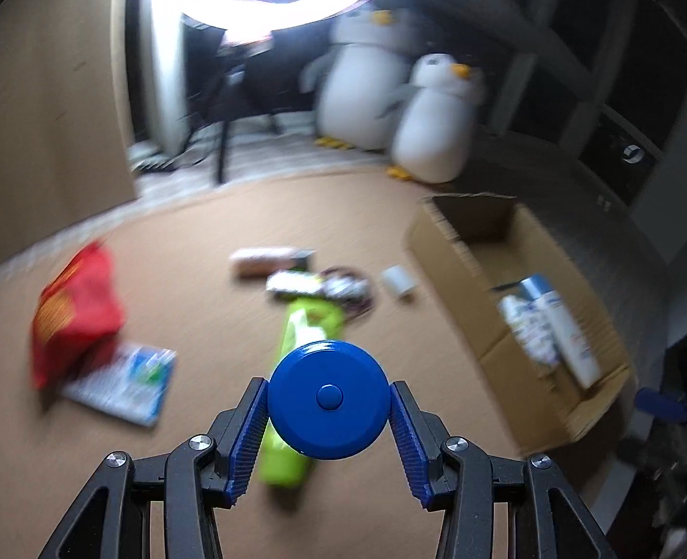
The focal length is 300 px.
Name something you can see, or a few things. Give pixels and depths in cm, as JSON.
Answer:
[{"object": "blue round case", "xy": [327, 401], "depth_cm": 9.5}]

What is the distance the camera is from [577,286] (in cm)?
27.2

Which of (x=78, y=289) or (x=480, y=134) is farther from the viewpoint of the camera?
(x=480, y=134)

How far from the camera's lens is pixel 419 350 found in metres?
0.242

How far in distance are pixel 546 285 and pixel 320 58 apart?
47.0 cm

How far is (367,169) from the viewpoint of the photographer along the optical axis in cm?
43.2

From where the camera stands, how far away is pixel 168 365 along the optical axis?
0.626 feet

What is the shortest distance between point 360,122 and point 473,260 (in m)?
0.272

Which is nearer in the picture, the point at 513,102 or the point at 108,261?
the point at 108,261

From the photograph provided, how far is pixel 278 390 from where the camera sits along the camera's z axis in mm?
97

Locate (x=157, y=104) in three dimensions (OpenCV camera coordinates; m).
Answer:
(-0.266, -0.267, 0.319)

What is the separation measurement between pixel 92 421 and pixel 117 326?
81 millimetres

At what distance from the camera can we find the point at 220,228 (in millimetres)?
298

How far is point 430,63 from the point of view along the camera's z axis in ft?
1.011

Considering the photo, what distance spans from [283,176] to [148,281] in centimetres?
22.7

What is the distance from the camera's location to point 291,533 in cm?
13.6

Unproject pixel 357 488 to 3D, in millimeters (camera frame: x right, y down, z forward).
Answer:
(11, 138, 163)

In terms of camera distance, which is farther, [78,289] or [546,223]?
[546,223]
